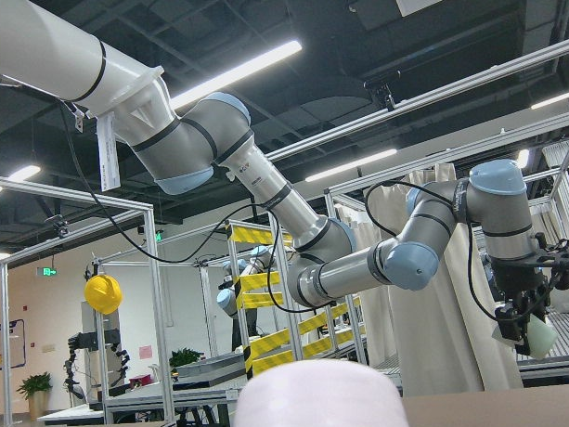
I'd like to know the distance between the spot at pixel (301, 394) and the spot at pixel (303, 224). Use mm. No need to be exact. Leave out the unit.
901
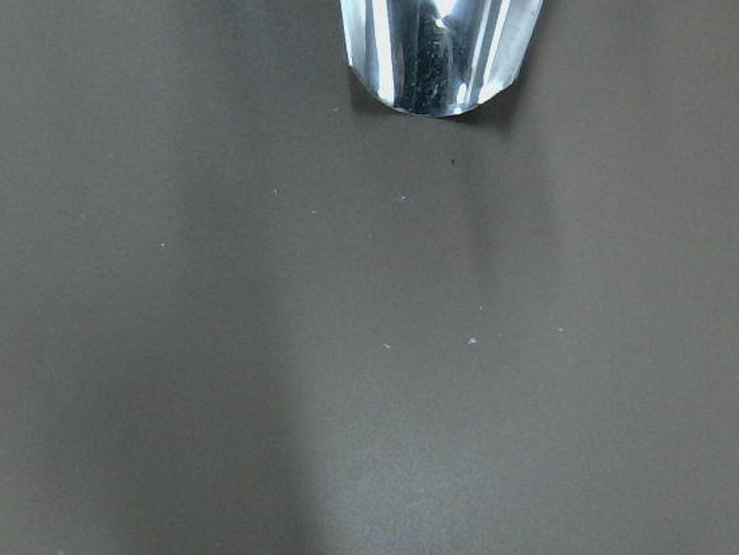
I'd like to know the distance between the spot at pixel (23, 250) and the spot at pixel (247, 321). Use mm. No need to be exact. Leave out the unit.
102
